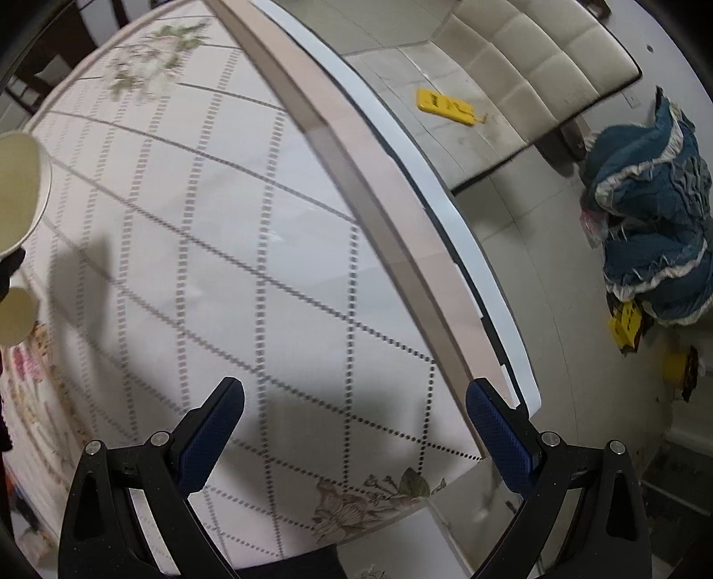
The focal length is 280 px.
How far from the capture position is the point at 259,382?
6.38 inches

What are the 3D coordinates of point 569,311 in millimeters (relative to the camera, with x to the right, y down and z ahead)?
(1045, 45, 1035)

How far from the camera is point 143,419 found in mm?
149

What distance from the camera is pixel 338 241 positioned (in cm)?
16.7

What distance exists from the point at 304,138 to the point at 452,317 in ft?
0.522

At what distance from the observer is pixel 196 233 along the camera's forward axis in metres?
0.154

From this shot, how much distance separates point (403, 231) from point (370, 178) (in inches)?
1.66

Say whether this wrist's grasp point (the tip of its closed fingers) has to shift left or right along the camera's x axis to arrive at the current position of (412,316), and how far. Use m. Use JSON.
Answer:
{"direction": "right", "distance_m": 0.036}

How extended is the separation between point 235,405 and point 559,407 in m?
1.532

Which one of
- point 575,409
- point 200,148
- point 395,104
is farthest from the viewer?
point 575,409

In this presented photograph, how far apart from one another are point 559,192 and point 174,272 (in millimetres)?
1545

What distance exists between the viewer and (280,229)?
0.531 ft

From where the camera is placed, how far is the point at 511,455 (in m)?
0.067

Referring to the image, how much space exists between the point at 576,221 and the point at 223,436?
161.7cm

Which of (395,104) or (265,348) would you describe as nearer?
(265,348)

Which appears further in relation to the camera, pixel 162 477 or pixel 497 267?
pixel 497 267

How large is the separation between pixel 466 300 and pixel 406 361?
59 mm

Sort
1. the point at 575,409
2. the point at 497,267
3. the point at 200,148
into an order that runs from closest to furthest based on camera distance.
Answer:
the point at 200,148
the point at 497,267
the point at 575,409

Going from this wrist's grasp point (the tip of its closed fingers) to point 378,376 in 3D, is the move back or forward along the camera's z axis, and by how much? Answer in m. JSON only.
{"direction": "forward", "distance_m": 0.043}

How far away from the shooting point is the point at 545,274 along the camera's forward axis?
100.2cm

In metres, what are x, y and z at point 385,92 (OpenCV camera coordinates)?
(0.067, -0.460, 0.472)

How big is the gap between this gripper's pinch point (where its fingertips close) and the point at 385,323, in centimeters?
5.2

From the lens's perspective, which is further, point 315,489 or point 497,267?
point 497,267

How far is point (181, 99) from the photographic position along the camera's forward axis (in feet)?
0.480

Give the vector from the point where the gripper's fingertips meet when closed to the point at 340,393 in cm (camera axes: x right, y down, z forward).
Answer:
(-1.0, 2.2, 4.0)

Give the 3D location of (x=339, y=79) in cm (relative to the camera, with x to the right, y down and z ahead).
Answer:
(-1.2, -17.4, 16.2)

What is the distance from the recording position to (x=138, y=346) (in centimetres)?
14.9
